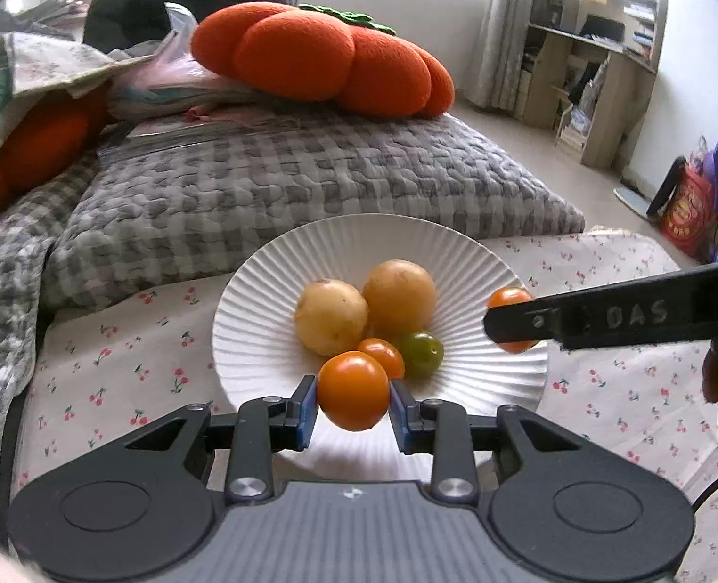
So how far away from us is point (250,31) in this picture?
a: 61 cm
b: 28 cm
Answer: b
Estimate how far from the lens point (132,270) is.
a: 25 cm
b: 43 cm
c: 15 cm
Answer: a
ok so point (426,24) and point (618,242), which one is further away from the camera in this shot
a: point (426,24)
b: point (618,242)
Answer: a
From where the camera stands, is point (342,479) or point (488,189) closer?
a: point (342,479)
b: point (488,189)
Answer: a
